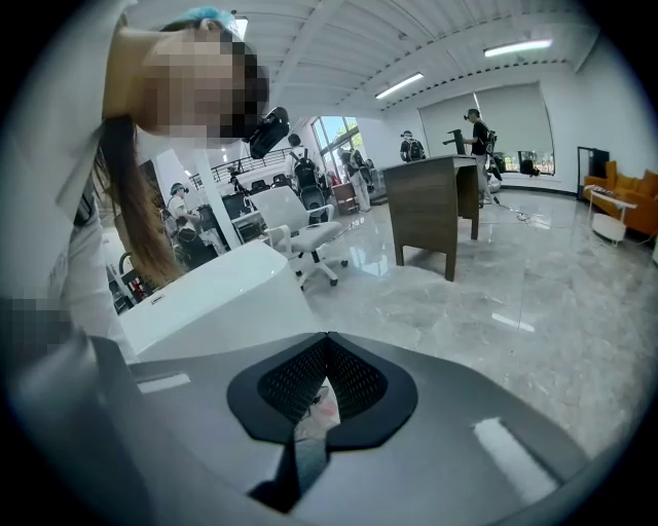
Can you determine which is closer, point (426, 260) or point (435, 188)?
point (435, 188)

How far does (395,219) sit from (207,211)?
323.1cm

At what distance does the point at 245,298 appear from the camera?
0.309 meters

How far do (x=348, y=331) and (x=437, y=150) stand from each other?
5.108m

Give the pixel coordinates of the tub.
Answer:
(217, 293)

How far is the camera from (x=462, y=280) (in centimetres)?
81.7

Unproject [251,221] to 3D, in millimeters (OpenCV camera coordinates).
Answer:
(-1520, -708, 2802)

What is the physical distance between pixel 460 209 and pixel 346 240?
1346 mm

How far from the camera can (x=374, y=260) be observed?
1.394 meters

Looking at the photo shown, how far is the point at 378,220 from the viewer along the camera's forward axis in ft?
8.331

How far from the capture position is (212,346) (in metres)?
0.277

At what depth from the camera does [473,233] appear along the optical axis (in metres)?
1.140

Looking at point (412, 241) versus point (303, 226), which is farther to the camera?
point (303, 226)

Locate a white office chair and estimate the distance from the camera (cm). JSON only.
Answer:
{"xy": [299, 231], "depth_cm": 130.8}

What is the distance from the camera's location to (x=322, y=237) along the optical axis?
1.103 m

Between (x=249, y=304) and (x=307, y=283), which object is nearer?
(x=249, y=304)

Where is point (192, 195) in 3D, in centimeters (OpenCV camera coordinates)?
(-355.5, -161.5, 311.4)

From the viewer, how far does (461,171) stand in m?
0.977

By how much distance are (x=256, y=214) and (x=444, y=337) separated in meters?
3.043
